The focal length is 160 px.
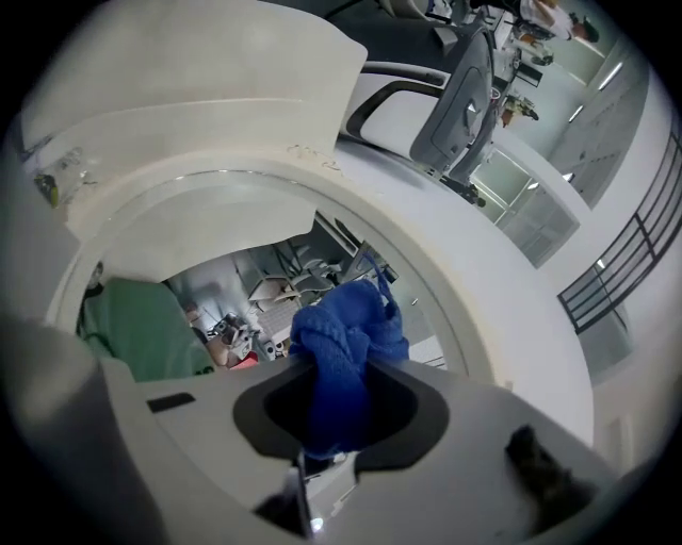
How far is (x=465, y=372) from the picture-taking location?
14.0cm

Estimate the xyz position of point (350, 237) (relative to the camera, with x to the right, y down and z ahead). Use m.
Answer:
(0.037, -0.207, 0.920)

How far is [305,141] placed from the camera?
0.414 metres

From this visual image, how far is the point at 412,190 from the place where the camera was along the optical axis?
2.181ft

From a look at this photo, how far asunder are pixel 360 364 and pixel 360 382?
1.1 cm

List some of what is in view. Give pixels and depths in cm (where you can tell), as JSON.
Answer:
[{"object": "cloth", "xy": [347, 342], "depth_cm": 9.4}, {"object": "mirror glass", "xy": [213, 287]}]

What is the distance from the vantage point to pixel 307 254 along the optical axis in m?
1.453

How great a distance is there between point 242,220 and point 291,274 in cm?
127.7

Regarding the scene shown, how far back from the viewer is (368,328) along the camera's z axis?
0.104 metres

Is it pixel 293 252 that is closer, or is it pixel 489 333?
pixel 489 333

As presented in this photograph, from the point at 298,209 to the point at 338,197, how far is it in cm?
51.5

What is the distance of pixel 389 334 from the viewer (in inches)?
4.08

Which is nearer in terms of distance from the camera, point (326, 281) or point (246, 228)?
point (246, 228)

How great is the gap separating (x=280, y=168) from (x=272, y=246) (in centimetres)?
179.2

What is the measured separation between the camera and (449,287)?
0.609ft

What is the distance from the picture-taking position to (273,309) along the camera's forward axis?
99.45 inches

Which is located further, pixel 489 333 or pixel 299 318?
pixel 489 333

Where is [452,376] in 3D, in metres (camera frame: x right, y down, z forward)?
(0.052, 0.049, 0.060)
